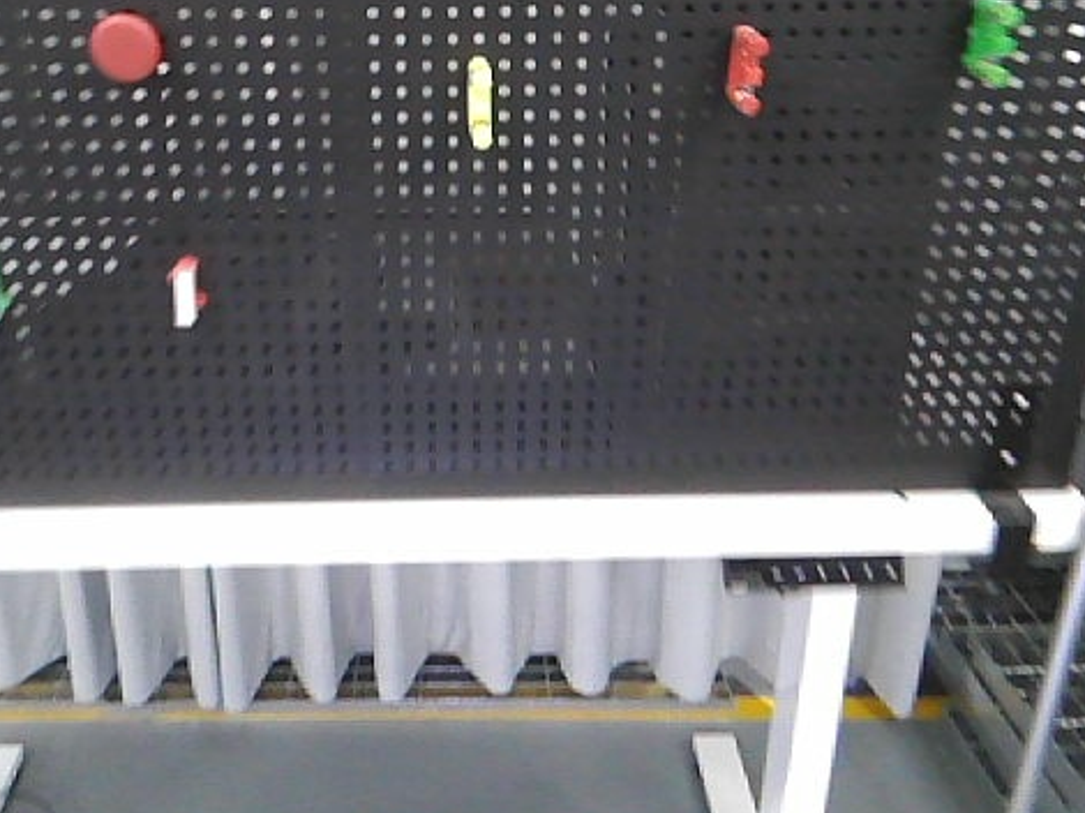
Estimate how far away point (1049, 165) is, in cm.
73.9
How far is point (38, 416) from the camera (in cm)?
80.0
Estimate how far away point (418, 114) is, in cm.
71.2
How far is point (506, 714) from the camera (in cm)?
181.7
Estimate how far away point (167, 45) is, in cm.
68.0
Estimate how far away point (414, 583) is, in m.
1.736
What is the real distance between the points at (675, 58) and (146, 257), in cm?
36.0
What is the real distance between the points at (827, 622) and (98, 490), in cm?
76.1
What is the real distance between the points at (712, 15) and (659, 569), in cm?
121.1
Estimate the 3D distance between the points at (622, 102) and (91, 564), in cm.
128.5
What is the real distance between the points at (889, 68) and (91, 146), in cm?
50.2
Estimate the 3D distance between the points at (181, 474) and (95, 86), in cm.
28.0
